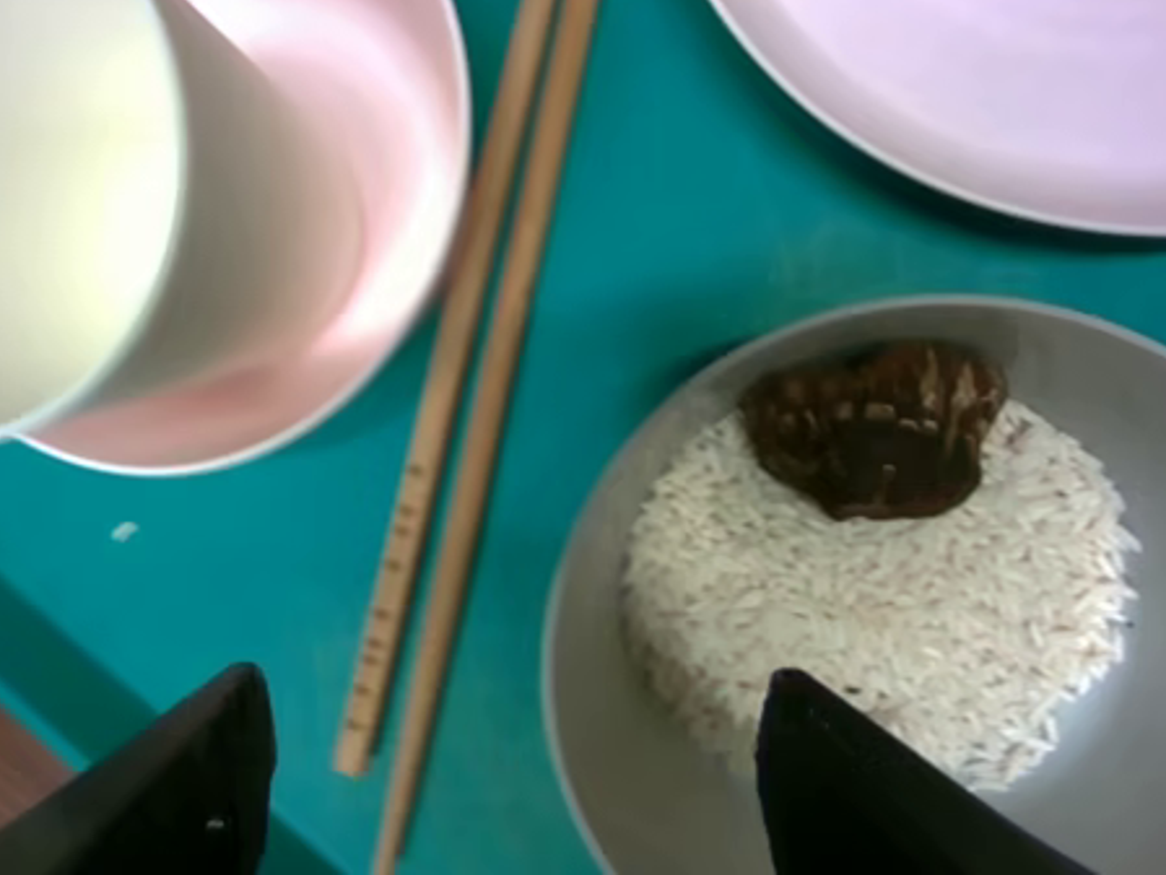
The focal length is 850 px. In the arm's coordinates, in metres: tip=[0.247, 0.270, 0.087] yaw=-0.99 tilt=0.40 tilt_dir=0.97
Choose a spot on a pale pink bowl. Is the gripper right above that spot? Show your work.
Pale pink bowl: pixel (331, 6)
Going straight down, the gripper lands at: (572, 555)
Error right in the picture ≈ -0.052 m
Error up in the picture ≈ 0.112 m
Picture right, in the arm's axes = (cos(yaw), sin(yaw)) = (cos(-0.99), sin(-0.99)) = (0.549, -0.836)
Picture up, in the arm's axes = (-sin(yaw), cos(yaw)) = (0.836, 0.549)
Move = error right × picture right + error up × picture up = -0.052 × (0.549, -0.836) + 0.112 × (0.836, 0.549) = (0.065, 0.105) m
New position = tip + move = (0.247, 0.270) + (0.065, 0.105) = (0.312, 0.375) m
Length of the move = √(0.065² + 0.105²) = 0.123 m
Lined up (within 0.02 m)? 0.123 ≥ 0.02, so no
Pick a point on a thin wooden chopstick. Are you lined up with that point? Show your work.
Thin wooden chopstick: pixel (551, 138)
Going straight down, the gripper lands at: (572, 555)
Error right in the picture ≈ -0.006 m
Error up in the picture ≈ 0.085 m
Picture right, in the arm's axes = (cos(yaw), sin(yaw)) = (cos(-0.99), sin(-0.99)) = (0.549, -0.836)
Picture up, in the arm's axes = (-sin(yaw), cos(yaw)) = (0.836, 0.549)
Move = error right × picture right + error up × picture up = -0.006 × (0.549, -0.836) + 0.085 × (0.836, 0.549) = (0.068, 0.052) m
New position = tip + move = (0.247, 0.270) + (0.068, 0.052) = (0.315, 0.322) m
Length of the move = √(0.068² + 0.052²) = 0.086 m
Lined up (within 0.02 m)? 0.086 ≥ 0.02, so no
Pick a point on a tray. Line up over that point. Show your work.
Tray: pixel (736, 227)
Going straight down, the gripper lands at: (572, 555)
Error right in the picture ≈ 0.032 m
Error up in the picture ≈ 0.067 m
Picture right, in the arm's axes = (cos(yaw), sin(yaw)) = (cos(-0.99), sin(-0.99)) = (0.549, -0.836)
Picture up, in the arm's axes = (-sin(yaw), cos(yaw)) = (0.836, 0.549)
Move = error right × picture right + error up × picture up = 0.032 × (0.549, -0.836) + 0.067 × (0.836, 0.549) = (0.074, 0.010) m
New position = tip + move = (0.247, 0.270) + (0.074, 0.010) = (0.321, 0.280) m
Length of the move = √(0.074² + 0.010²) = 0.075 m
Already lined up (within 0.02 m)? 0.075 ≥ 0.02, so no
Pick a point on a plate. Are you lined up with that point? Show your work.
Plate: pixel (1099, 81)
Going straight down, the gripper lands at: (572, 555)
Error right in the picture ≈ 0.096 m
Error up in the picture ≈ 0.091 m
Picture right, in the arm's axes = (cos(yaw), sin(yaw)) = (cos(-0.99), sin(-0.99)) = (0.549, -0.836)
Picture up, in the arm's axes = (-sin(yaw), cos(yaw)) = (0.836, 0.549)
Move = error right × picture right + error up × picture up = 0.096 × (0.549, -0.836) + 0.091 × (0.836, 0.549) = (0.129, -0.030) m
New position = tip + move = (0.247, 0.270) + (0.129, -0.030) = (0.376, 0.240) m
Length of the move = √(0.129² + (-0.030)²) = 0.132 m
Lined up (within 0.02 m)? 0.132 ≥ 0.02, so no
